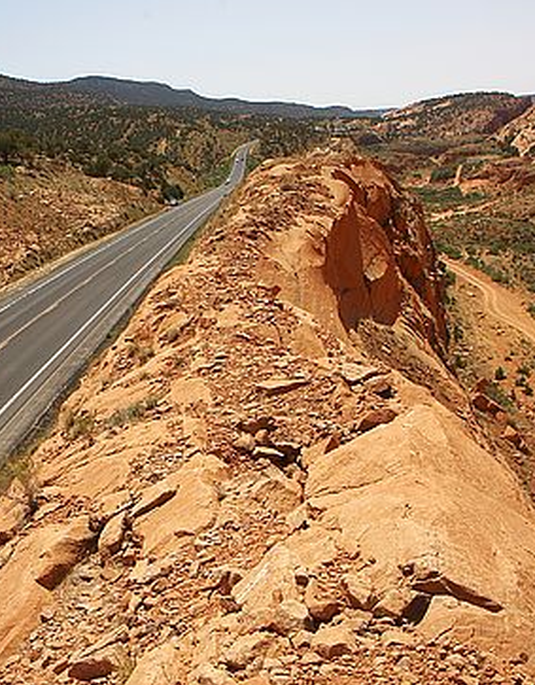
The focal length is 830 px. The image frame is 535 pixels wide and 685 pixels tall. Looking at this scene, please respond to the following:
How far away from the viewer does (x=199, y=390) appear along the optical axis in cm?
1292

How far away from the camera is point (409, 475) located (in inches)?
344

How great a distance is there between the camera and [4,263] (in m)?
46.7

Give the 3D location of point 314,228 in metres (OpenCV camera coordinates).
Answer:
(1.21, -2.95, 21.65)

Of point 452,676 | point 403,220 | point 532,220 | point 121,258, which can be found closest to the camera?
point 452,676

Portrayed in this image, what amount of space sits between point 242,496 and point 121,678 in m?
2.77

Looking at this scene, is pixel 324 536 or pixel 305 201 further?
pixel 305 201

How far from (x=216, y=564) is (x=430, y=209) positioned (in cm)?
6944

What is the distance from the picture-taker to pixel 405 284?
88.2ft

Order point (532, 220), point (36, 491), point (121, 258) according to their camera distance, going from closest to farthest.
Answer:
1. point (36, 491)
2. point (121, 258)
3. point (532, 220)

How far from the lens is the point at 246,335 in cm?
1466

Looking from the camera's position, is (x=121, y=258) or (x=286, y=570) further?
(x=121, y=258)

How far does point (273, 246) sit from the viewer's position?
20.2 m

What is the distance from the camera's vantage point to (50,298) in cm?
4033

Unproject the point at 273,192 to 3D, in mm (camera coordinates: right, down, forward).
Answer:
(160, -4454, 24874)

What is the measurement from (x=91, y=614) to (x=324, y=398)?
4.51 metres

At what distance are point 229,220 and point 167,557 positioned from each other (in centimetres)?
1575

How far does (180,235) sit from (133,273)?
1153cm

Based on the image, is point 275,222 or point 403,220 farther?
point 403,220

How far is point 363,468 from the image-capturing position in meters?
9.30

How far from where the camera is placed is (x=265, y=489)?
31.8 feet

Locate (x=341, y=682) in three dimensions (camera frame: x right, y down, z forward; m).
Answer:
(0.56, 2.56, 6.20)

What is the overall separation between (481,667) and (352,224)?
18551 millimetres
